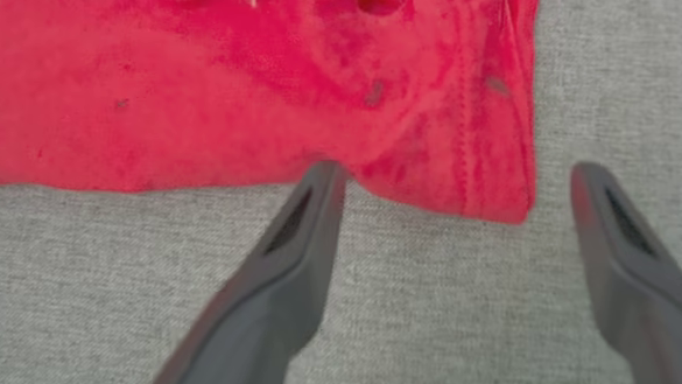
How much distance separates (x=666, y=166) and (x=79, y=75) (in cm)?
17.0

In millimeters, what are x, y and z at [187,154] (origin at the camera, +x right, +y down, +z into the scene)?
(-41, -11, 164)

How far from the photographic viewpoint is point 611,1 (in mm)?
158

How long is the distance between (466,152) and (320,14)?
56mm

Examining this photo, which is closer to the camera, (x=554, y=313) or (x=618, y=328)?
(x=618, y=328)

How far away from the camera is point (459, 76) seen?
0.477 feet

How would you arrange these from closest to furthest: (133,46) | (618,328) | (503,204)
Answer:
(618,328)
(503,204)
(133,46)

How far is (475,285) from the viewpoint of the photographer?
0.155 m

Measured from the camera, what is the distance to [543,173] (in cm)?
15.4

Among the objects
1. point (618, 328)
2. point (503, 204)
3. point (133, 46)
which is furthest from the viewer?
point (133, 46)

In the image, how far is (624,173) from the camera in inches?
5.92

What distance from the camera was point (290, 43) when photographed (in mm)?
159

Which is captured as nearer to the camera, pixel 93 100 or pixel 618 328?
pixel 618 328

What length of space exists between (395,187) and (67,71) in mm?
104

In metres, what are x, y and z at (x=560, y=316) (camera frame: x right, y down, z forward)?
(0.059, 0.034, 0.150)

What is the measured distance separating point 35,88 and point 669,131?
0.184 meters

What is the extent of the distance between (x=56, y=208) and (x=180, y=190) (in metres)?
0.037

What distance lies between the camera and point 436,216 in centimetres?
15.9

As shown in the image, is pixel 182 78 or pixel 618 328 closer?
pixel 618 328

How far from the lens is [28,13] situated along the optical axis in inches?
7.33

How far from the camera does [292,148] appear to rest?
0.153m

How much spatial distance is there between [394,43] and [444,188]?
44 millimetres

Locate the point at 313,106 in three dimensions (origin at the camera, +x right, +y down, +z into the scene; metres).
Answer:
(-0.007, -0.023, 0.155)
